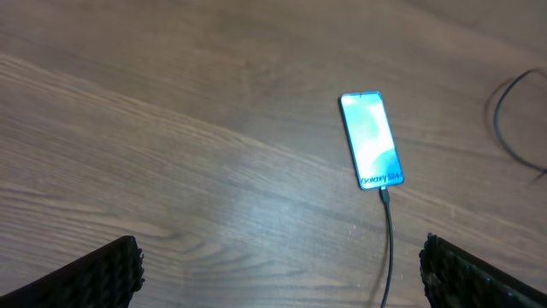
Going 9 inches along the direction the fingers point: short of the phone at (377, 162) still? Yes.
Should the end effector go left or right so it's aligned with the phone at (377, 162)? right
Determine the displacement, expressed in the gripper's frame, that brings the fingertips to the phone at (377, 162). Right 6.4 inches, down 5.1 inches, forward 12.5 inches.
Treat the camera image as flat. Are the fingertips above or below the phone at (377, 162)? Below.
